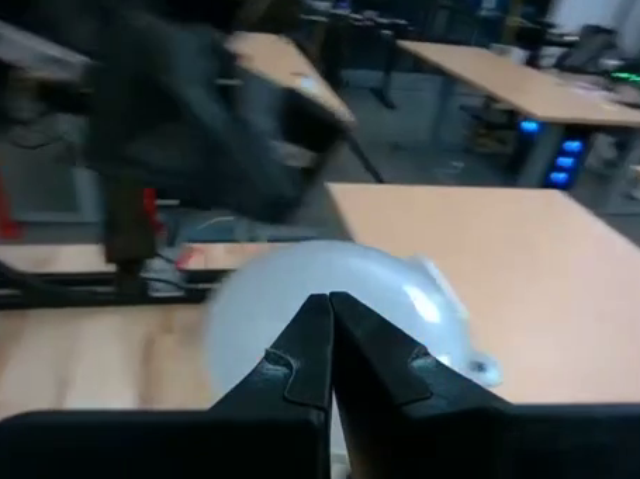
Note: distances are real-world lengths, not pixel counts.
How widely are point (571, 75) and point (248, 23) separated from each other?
4.022m

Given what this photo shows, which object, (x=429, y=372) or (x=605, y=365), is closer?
(x=429, y=372)

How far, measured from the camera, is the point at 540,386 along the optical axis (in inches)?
29.05

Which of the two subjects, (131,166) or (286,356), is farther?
(131,166)

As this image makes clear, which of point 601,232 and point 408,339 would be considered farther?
point 601,232

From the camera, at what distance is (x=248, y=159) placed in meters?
0.149

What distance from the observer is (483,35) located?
4.022 meters

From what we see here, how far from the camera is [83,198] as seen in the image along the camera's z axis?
2306mm

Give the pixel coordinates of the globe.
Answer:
(415, 309)

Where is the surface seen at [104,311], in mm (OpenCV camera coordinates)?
(-358, 119, 744)

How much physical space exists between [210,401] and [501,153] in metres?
3.750

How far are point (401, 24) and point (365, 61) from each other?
412mm

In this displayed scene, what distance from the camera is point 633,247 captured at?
1176 millimetres

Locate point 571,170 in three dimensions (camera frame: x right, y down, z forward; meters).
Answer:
(1.603, -0.440, 2.983)

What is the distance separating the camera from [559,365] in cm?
78.2

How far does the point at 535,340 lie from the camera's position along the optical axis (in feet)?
2.725

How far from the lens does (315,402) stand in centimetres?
6.1
